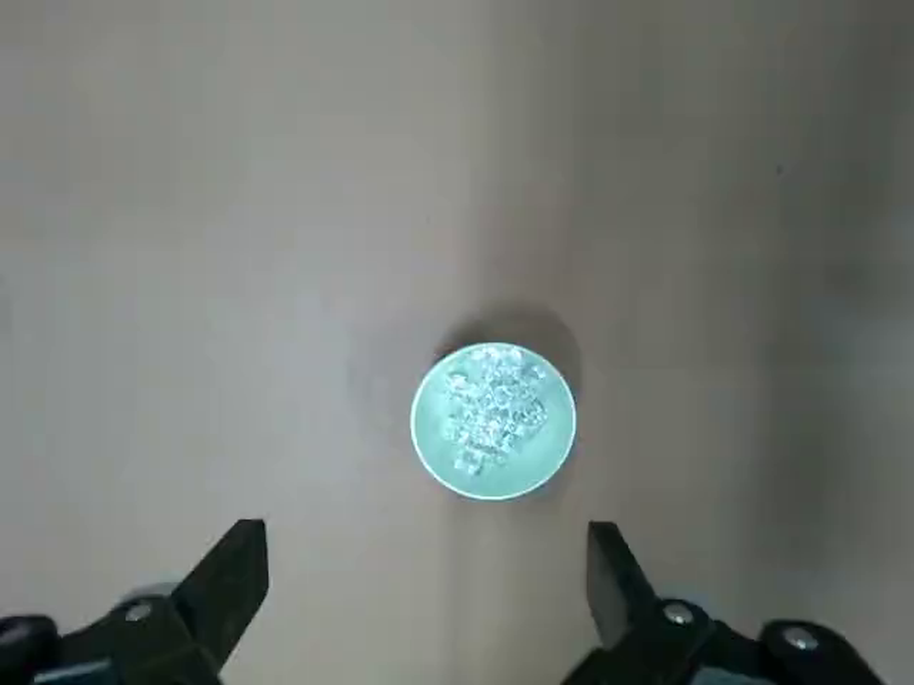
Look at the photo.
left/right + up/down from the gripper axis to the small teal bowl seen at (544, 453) Right 0.076 m, then down 0.078 m
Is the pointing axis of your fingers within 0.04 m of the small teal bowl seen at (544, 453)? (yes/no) No
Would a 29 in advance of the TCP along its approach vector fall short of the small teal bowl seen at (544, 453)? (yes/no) No
